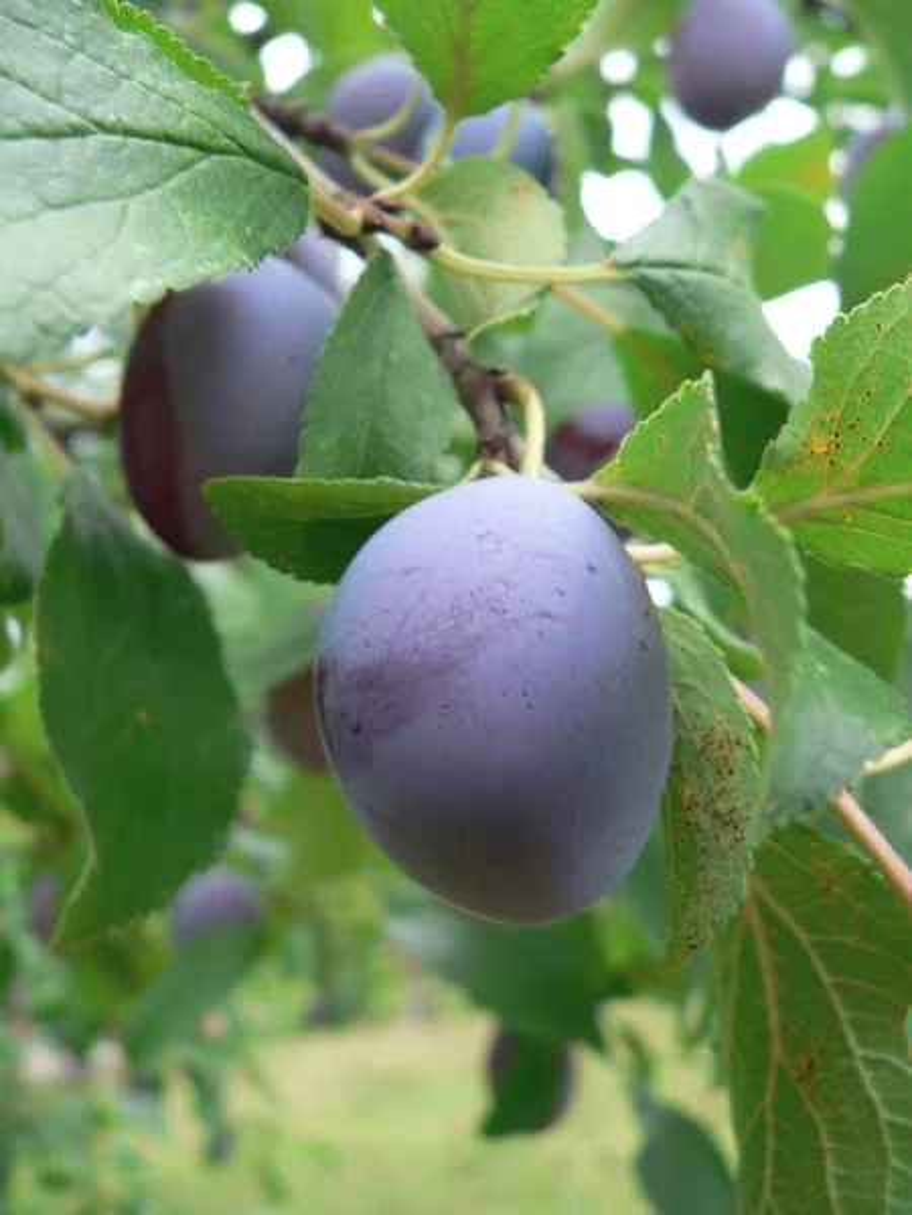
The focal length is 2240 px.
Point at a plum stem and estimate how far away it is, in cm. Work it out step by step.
Location: (529, 420)
Opposite edges: (515, 375), (540, 474)
Apparent size = sqrt((540 - 515)^2 + (474 - 375)^2) = 102 px
True size ≈ 1.1 cm
Distance from the camera = focal length * true size / apparent size = 2240 * 1.1 / 102 = 24.2 cm
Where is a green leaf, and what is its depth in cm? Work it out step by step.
Location: (132, 711)
Opposite edges: (88, 480), (157, 906)
Apparent size = sqrt((157 - 88)^2 + (906 - 480)^2) = 432 px
True size ≈ 5.2 cm
Distance from the camera = focal length * true size / apparent size = 2240 * 5.2 / 432 = 27.0 cm
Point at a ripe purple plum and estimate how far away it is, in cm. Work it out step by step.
Location: (499, 699)
Opposite edges: (467, 484), (532, 922)
Apparent size = sqrt((532 - 467)^2 + (922 - 484)^2) = 443 px
True size ≈ 4.0 cm
Distance from the camera = focal length * true size / apparent size = 2240 * 4.0 / 443 = 20.2 cm
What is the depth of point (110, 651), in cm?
26.6
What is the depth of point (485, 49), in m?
0.238
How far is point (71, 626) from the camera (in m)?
0.263
